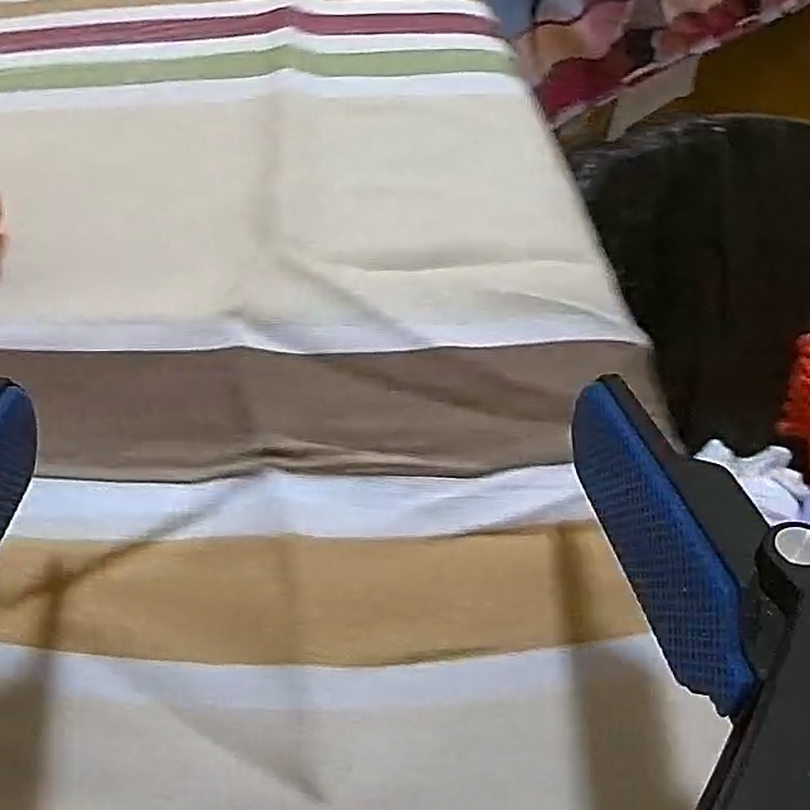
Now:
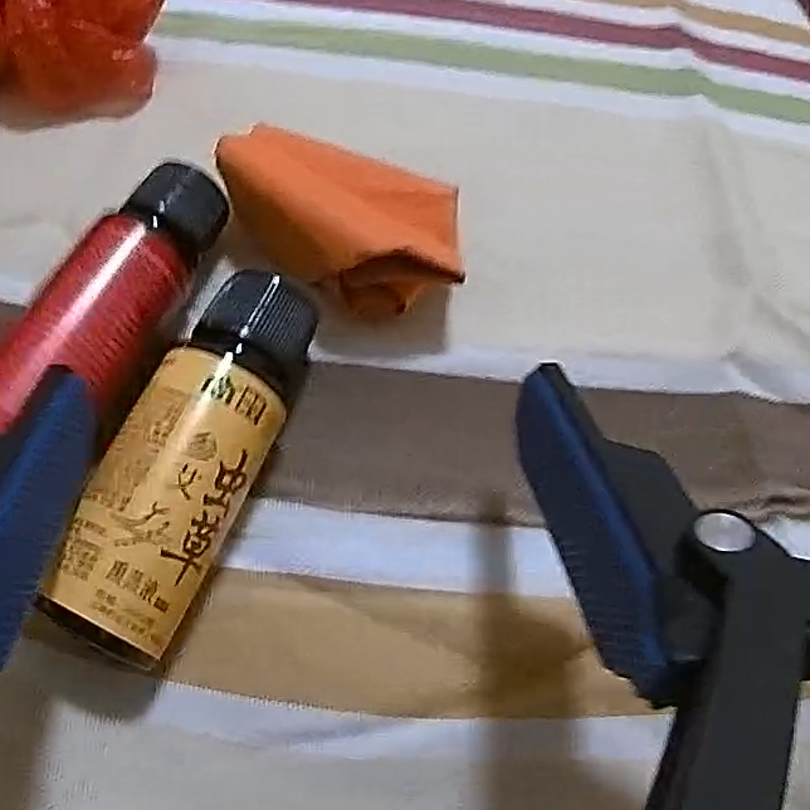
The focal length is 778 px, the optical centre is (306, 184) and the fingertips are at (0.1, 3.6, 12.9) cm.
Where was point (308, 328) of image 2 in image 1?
out of view
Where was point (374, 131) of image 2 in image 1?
out of view
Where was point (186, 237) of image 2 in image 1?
out of view
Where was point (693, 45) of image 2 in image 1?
[303, 22]
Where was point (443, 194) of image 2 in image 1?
out of view
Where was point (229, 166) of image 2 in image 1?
out of view
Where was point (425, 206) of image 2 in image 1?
out of view
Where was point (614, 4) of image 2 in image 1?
out of view
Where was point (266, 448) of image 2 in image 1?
out of view
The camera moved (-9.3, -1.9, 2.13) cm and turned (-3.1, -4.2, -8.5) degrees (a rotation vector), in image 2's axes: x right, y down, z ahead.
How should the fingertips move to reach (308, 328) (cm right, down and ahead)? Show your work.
In image 1: out of view, so can't triangulate
Estimated depth ≈ 13.6 cm
Right of the camera = (x - centre x) × depth / focal length = (308 - 306) × 13.6 / 778 = 0.0 cm
Down from the camera = (y - centre y) × depth / focal length = (328 - 184) × 13.6 / 778 = 2.5 cm
From the fingertips = (right, down, depth) - fingertips = (0.0, 2.5, 13.6) - (0.1, 3.6, 12.9) = (-0.1, -1.1, 0.7) cm
Between the fingers? maybe
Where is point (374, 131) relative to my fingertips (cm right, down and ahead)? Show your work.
In image 1: out of view, so can't triangulate
Estimated depth ≈ 18.9 cm
Right of the camera = (x - centre x) × depth / focal length = (374 - 306) × 18.9 / 778 = 1.7 cm
Down from the camera = (y - centre y) × depth / focal length = (131 - 184) × 18.9 / 778 = -1.3 cm
From the fingertips = (right, down, depth) - fingertips = (1.7, -1.3, 18.9) - (0.1, 3.6, 12.9) = (1.6, -4.9, 6.0) cm
Between the fingers? no
